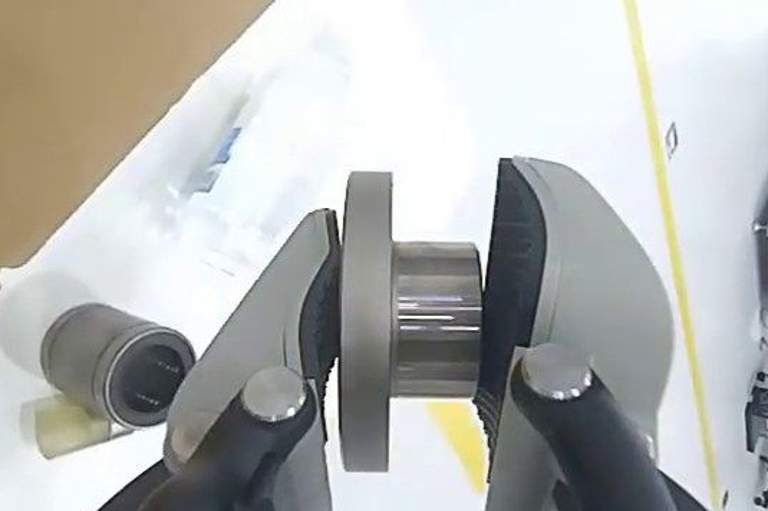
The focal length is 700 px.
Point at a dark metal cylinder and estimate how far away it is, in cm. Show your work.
Position in the image: (108, 361)
Endpoints: (89, 408), (136, 315)
Span in the image = √((136 - 89)² + (408 - 315)²) = 104 px
Actual span ≈ 4.7 cm
Depth = focal length × actual span / span in the image = 700 × 4.7 / 104 = 31.6 cm
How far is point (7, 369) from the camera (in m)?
0.35
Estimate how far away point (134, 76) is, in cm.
20.3
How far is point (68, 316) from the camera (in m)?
0.36
